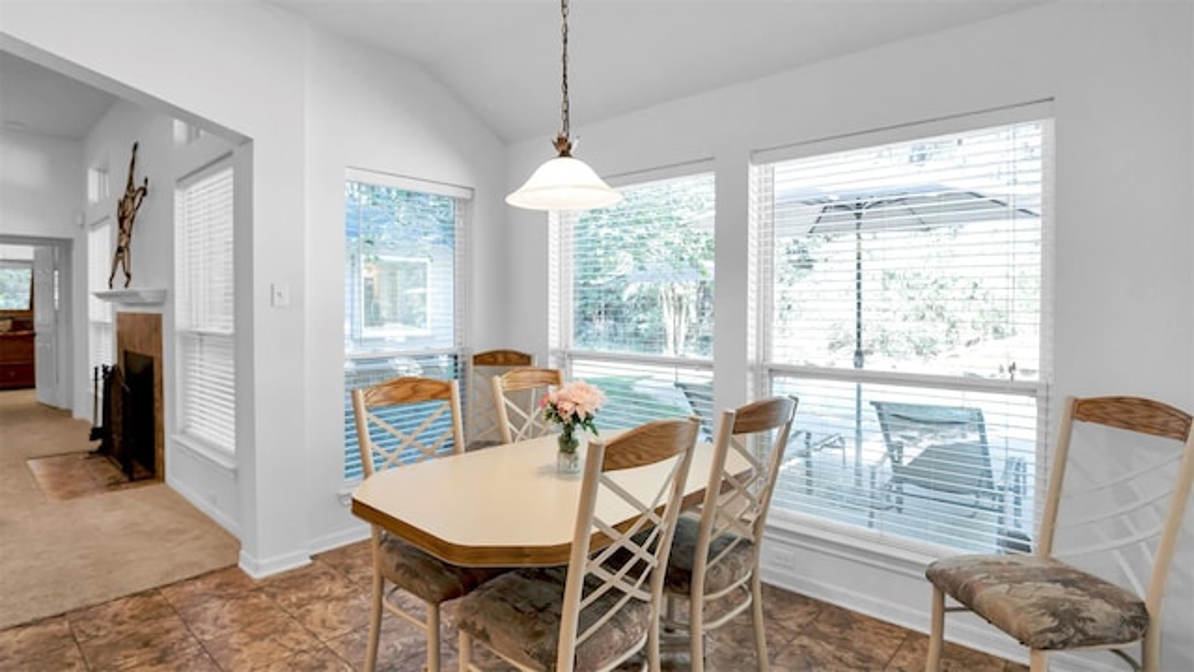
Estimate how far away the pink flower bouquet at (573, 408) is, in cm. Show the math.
Edge pixels: (541, 403), (605, 403)
Real span ≈ 21.3 cm
Apparent span = 605 - 541 = 64 px
Focal length ≈ 620 px
Depth = focal length × real span / apparent span = 620 × 21.3 / 64 = 206.3 cm
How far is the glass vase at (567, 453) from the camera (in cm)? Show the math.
Edge pixels: (567, 426), (567, 475)
Real span ≈ 16.7 cm
Apparent span = 475 - 426 = 49 px
Depth = focal length × real span / apparent span = 620 × 16.7 / 49 = 211.3 cm
